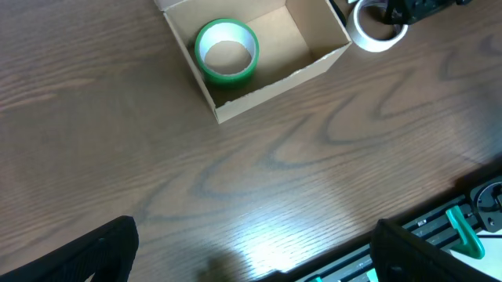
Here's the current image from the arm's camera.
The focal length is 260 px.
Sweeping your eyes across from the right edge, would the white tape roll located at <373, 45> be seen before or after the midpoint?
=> before
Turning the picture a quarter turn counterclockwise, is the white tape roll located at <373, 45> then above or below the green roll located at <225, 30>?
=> above
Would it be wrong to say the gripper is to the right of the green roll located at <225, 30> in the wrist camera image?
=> no
